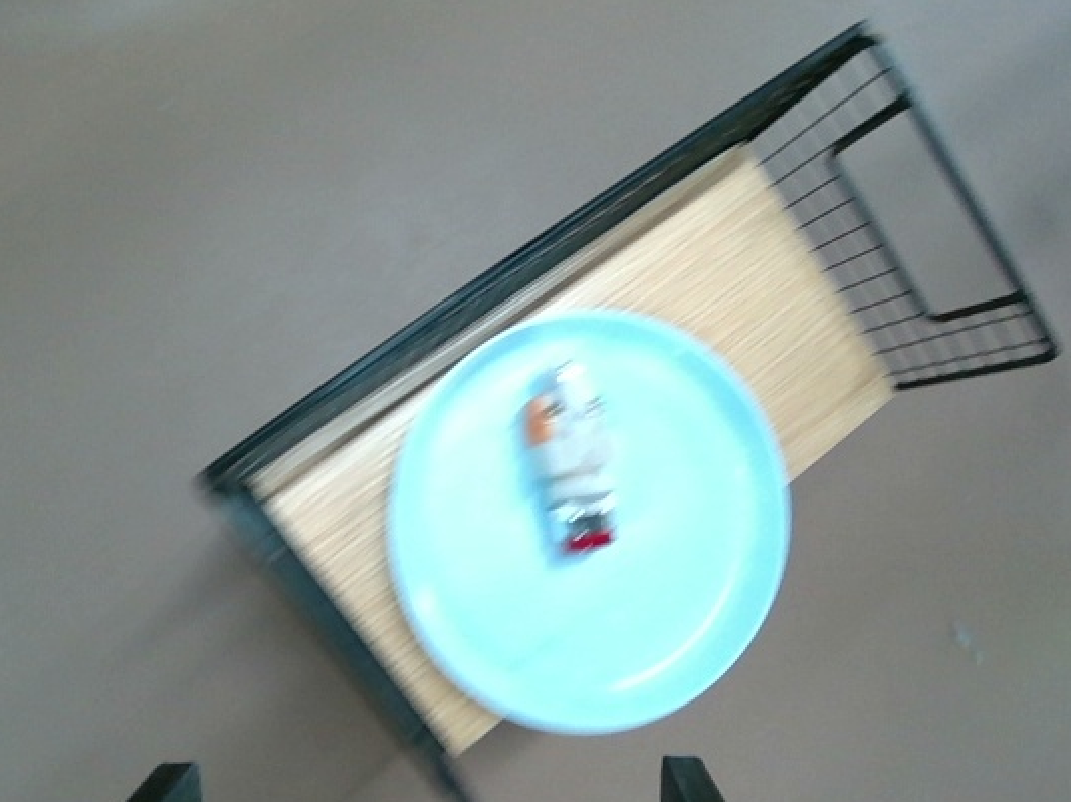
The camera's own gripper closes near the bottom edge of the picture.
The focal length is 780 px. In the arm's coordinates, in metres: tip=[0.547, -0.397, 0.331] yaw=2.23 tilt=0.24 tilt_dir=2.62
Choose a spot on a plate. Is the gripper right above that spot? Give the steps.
Plate: pixel (601, 640)
Where the gripper would land: (370, 630)
Offset right in the picture ≈ 0.104 m
Offset up in the picture ≈ -0.010 m
Picture right, in the arm's axes = (cos(yaw), sin(yaw)) = (cos(2.23), sin(2.23)) = (-0.612, 0.790)
Picture up, in the arm's axes = (-sin(yaw), cos(yaw)) = (-0.790, -0.612)
Move = offset right × picture right + offset up × picture up = 0.104 × (-0.612, 0.790) + (-0.010) × (-0.790, -0.612) = (-0.056, 0.088) m
New position = tip + move = (0.547, -0.397) + (-0.056, 0.088) = (0.491, -0.309) m
Distance to move = √((-0.056)² + 0.088²) = 0.104 m
Lined up (within 0.02 m)? 0.104 ≥ 0.02, so no
